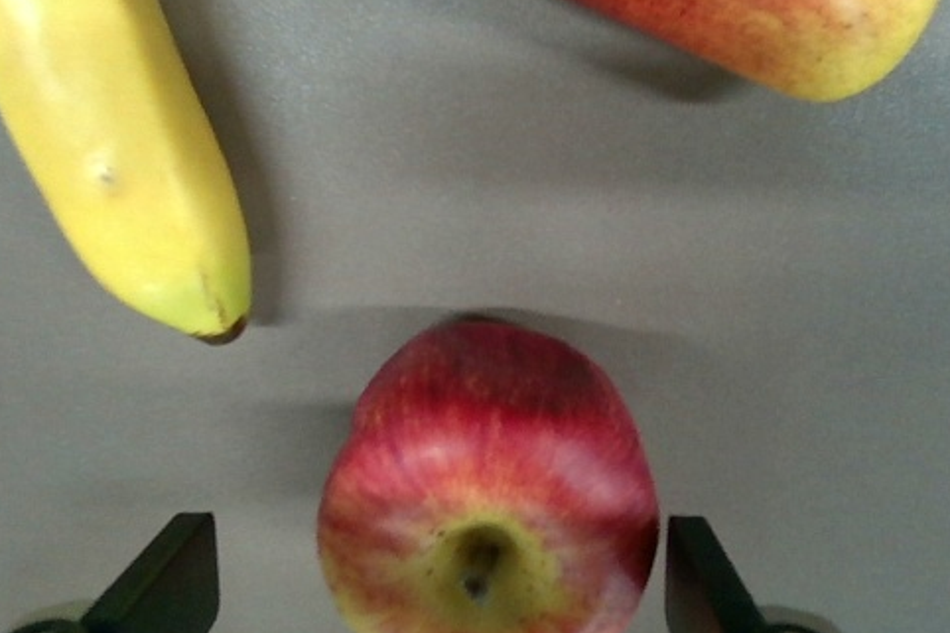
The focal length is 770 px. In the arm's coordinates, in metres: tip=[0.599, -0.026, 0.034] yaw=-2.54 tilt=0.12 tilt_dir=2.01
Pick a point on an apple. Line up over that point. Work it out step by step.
Apple: pixel (489, 515)
Spot straight below the gripper: (441, 557)
Offset right in the image ≈ 0.012 m
Offset up in the image ≈ 0.025 m
Image right, in the arm's axes = (cos(yaw), sin(yaw)) = (cos(-2.54), sin(-2.54)) = (-0.824, -0.566)
Image up, in the arm's axes = (-sin(yaw), cos(yaw)) = (0.566, -0.824)
Move = offset right × image right + offset up × image up = 0.012 × (-0.824, -0.566) + 0.025 × (0.566, -0.824) = (0.004, -0.027) m
Target = tip + move = (0.599, -0.026) + (0.004, -0.027) = (0.603, -0.053) m
Length of the move = √(0.004² + (-0.027)²) = 0.027 m
Lined up before the move (within 0.02 m)? 0.027 ≥ 0.02, so no
